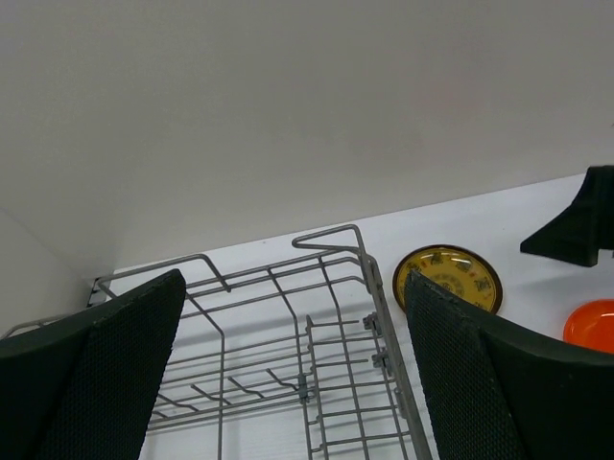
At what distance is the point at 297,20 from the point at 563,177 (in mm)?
536

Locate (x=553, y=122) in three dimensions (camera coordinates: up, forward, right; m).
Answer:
(0.169, 0.565, 0.373)

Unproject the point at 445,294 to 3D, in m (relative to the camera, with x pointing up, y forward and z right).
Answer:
(-0.018, 0.113, 0.042)

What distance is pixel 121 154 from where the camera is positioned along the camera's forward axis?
0.523m

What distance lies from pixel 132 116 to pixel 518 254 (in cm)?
58.5

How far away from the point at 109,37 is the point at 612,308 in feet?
2.272

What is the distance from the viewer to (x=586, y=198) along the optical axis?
370mm

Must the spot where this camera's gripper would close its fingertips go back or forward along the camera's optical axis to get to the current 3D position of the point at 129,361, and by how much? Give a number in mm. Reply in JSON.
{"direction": "back", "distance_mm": 49}

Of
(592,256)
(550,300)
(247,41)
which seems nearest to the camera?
(592,256)

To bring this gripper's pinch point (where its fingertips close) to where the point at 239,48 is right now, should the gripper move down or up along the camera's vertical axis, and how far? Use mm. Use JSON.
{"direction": "up", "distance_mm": 232}

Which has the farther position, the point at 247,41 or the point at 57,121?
the point at 57,121

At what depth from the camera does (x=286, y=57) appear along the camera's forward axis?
45.0 centimetres

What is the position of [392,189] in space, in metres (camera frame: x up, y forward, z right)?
(0.074, 0.631, 0.143)

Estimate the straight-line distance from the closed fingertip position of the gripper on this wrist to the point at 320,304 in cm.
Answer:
44.0

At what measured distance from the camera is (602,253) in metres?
0.548

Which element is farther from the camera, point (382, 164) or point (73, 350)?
point (382, 164)

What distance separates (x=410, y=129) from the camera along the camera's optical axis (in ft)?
1.795

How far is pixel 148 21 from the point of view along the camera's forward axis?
0.405 meters

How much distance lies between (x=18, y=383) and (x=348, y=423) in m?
0.459

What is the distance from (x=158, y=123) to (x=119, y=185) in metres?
0.131

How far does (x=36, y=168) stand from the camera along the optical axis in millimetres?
523

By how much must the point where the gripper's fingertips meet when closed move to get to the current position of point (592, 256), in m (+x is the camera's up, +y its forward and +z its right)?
(-0.007, 0.233, 0.299)

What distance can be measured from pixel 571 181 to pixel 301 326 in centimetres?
52.6

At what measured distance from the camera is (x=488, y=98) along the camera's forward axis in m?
0.522

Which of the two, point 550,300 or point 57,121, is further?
point 550,300

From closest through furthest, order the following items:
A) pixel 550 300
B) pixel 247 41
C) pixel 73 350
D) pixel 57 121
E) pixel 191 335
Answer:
pixel 73 350 < pixel 247 41 < pixel 57 121 < pixel 550 300 < pixel 191 335

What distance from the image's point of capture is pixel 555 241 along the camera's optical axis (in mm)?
405
